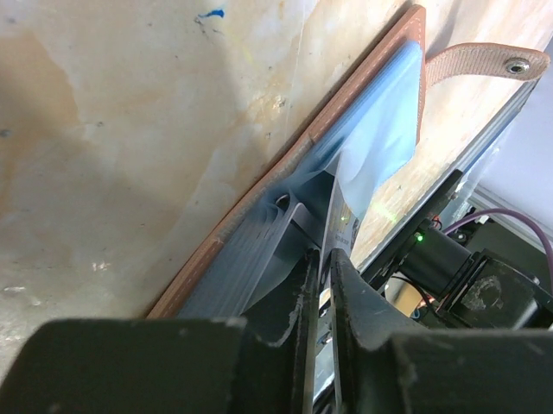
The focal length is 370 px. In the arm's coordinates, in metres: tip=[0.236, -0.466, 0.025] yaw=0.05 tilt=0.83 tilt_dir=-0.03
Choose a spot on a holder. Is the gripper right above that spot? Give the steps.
Holder: at (382, 121)
Where the gripper would land: (320, 253)
Error right in the image ≈ 0.045 m
Error up in the image ≈ 0.036 m
Image right, in the arm's axes = (cos(yaw), sin(yaw)) = (cos(0.05), sin(0.05)) = (0.999, 0.050)
Image up, in the arm's axes = (-sin(yaw), cos(yaw)) = (-0.050, 0.999)
Move = error right × image right + error up × image up = 0.045 × (0.999, 0.050) + 0.036 × (-0.050, 0.999) = (0.043, 0.038) m
Goal = tip + move = (0.236, -0.466) + (0.043, 0.038) = (0.279, -0.428) m
Distance to move = √(0.043² + 0.038²) = 0.057 m
Lined up (within 0.02 m)? 0.057 ≥ 0.02, so no
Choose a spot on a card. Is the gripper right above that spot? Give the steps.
Card: at (335, 215)
Where the gripper would land: (320, 253)
Error right in the image ≈ 0.012 m
Error up in the image ≈ 0.012 m
Image right, in the arm's axes = (cos(yaw), sin(yaw)) = (cos(0.05), sin(0.05)) = (0.999, 0.050)
Image up, in the arm's axes = (-sin(yaw), cos(yaw)) = (-0.050, 0.999)
Move = error right × image right + error up × image up = 0.012 × (0.999, 0.050) + 0.012 × (-0.050, 0.999) = (0.011, 0.013) m
Goal = tip + move = (0.236, -0.466) + (0.011, 0.013) = (0.247, -0.453) m
Distance to move = √(0.011² + 0.013²) = 0.017 m
Lined up (within 0.02 m)? 0.017 < 0.02, so yes
